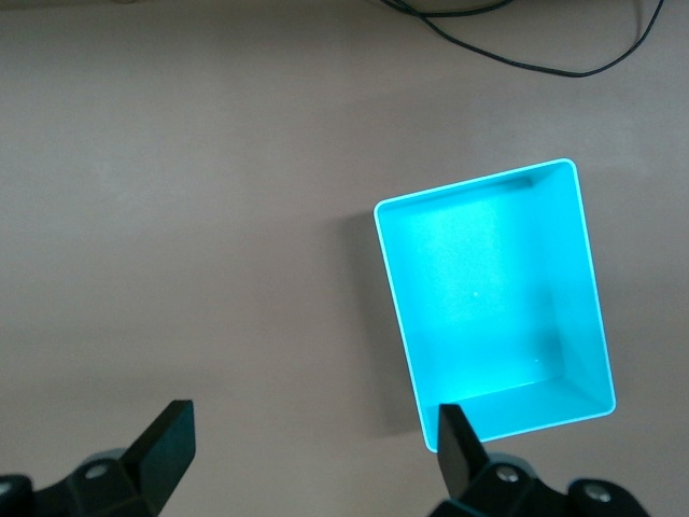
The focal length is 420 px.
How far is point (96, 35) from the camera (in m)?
0.560
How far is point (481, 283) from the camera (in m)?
0.592
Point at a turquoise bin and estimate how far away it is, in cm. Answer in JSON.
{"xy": [487, 255], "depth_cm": 58.8}
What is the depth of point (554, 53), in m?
0.561
